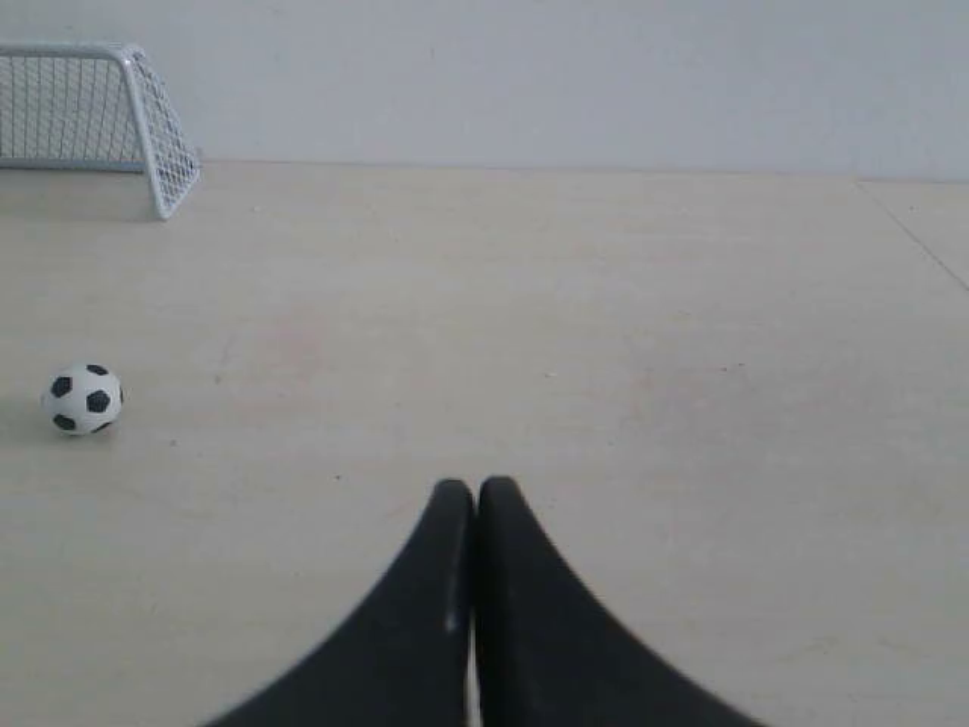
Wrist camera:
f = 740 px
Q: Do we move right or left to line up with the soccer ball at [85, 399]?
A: Easy: left.
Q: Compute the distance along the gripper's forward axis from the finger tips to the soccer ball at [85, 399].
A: 227 mm.
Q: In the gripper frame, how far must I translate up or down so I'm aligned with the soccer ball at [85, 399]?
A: Move the gripper 84 mm down.
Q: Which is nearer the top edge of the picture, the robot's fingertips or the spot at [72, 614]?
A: The robot's fingertips are nearer the top of the picture than the spot at [72, 614].
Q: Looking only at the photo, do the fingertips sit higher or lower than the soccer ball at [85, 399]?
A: The fingertips are lower in the photo.
